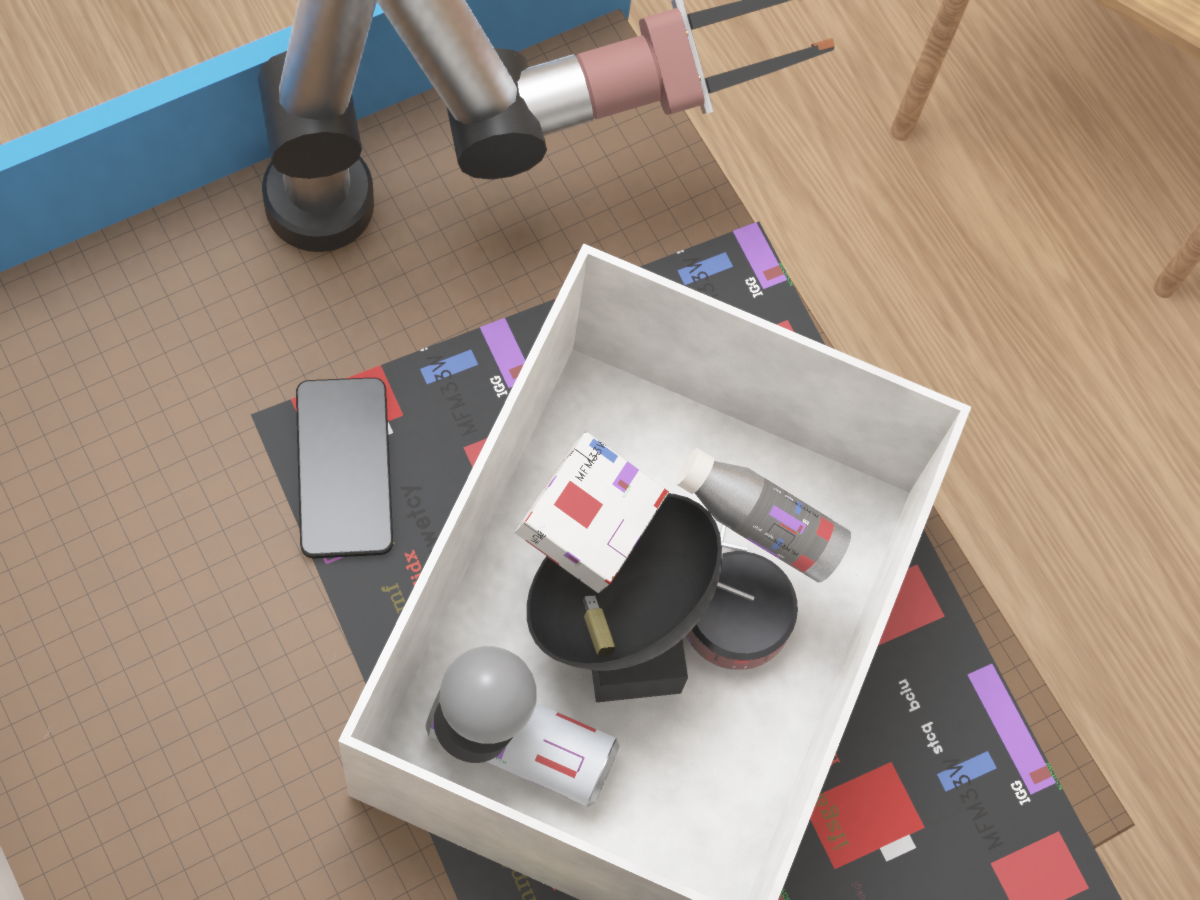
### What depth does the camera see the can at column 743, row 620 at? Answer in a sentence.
The depth is 4.9 feet.

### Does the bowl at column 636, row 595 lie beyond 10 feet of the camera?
No.

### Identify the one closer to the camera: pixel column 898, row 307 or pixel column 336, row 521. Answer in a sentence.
The closer one is pixel column 336, row 521.

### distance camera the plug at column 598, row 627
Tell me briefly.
About 4.7 feet from the camera.

